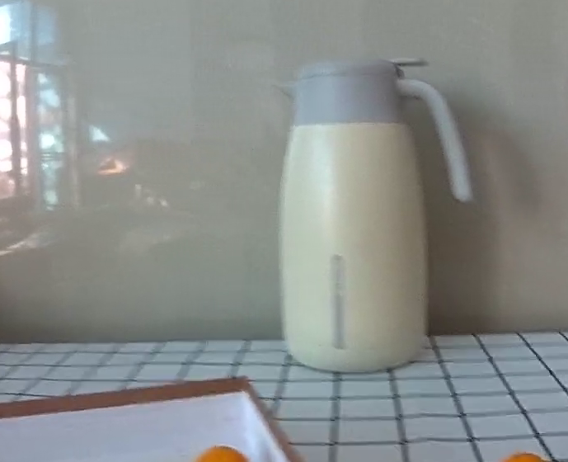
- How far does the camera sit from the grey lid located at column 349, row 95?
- 521 mm.
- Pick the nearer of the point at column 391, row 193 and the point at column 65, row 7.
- The point at column 391, row 193.
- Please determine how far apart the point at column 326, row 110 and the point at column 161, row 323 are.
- 324 mm.
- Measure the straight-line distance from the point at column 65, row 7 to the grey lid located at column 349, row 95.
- 389 mm.
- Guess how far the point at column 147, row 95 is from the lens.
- 680 mm.
